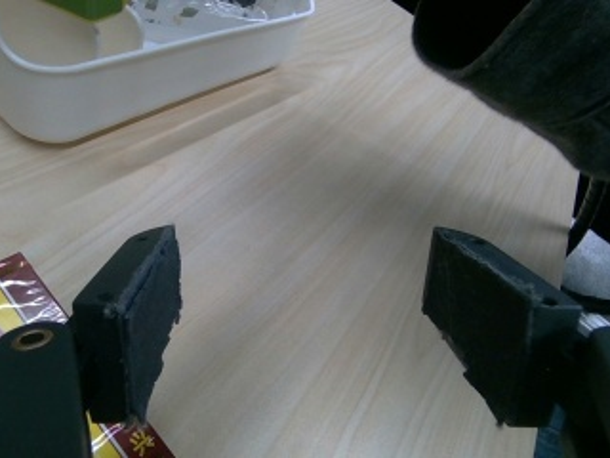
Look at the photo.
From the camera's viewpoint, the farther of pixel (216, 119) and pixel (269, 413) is pixel (216, 119).
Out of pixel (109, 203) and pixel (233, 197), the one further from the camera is pixel (233, 197).
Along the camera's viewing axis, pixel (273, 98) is 30 cm out.
